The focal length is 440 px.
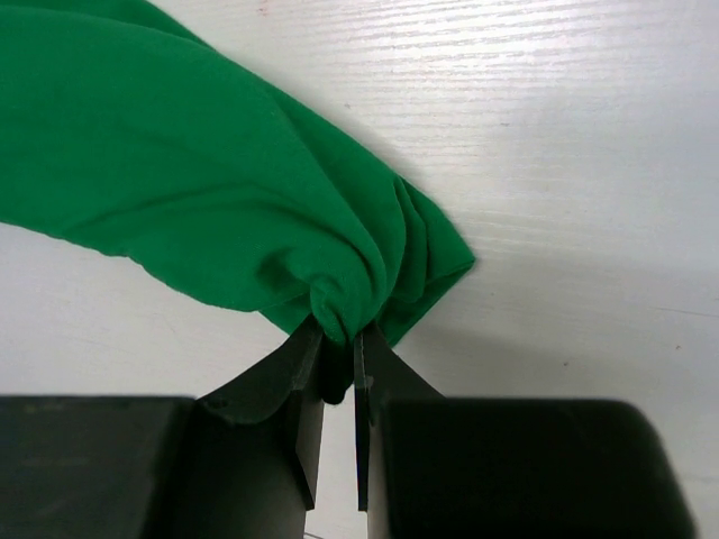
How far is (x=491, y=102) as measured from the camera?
17.1cm

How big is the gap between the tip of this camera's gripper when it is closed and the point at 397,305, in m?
0.042

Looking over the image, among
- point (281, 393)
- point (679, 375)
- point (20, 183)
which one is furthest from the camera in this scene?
point (20, 183)

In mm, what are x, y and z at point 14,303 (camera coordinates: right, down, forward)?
(-237, 19, 298)

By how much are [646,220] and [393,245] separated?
0.095 meters

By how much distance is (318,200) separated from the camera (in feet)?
0.559

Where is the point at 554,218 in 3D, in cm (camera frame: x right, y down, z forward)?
(7.7, -2.3, 17.4)

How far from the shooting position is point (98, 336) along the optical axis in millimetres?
277

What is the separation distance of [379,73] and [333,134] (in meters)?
0.033

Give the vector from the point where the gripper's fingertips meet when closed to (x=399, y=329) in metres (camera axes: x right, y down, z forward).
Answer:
(0.023, 0.006, 0.039)

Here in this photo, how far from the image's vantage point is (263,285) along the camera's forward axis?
0.181 metres

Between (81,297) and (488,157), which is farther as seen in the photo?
(81,297)

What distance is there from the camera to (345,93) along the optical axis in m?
0.189

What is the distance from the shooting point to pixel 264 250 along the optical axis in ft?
0.584

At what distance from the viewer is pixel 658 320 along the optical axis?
17.0 centimetres

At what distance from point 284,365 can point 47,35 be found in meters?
0.201

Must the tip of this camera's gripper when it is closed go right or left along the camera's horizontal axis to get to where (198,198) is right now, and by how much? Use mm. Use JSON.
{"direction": "left", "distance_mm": 65}

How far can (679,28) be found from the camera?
0.482 feet

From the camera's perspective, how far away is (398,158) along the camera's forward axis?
0.189 m

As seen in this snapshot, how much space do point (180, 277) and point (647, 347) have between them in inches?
7.93

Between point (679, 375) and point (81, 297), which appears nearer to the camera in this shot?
point (679, 375)

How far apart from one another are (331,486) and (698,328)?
190 millimetres

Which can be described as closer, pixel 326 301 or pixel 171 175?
pixel 326 301

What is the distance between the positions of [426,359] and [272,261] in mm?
85

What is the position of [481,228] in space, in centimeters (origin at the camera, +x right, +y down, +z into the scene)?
(5.1, -2.0, 18.4)

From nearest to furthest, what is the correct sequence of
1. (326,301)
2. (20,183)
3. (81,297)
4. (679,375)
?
1. (326,301)
2. (679,375)
3. (20,183)
4. (81,297)

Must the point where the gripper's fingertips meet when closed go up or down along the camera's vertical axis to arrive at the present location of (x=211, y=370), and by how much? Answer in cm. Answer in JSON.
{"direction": "down", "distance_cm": 3.7}
